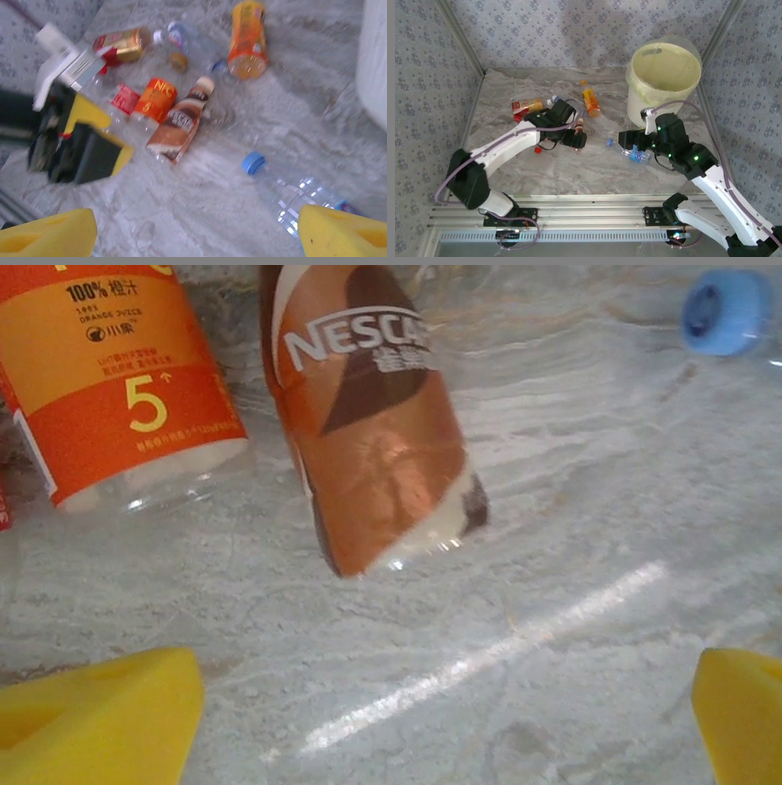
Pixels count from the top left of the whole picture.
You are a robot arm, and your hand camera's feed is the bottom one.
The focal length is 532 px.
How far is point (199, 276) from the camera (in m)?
0.197
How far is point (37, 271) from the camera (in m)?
0.135
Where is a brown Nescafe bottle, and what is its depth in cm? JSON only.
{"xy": [358, 384], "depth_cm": 15.1}
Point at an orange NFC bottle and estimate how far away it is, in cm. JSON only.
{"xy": [114, 357], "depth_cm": 14.0}
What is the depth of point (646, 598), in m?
0.239
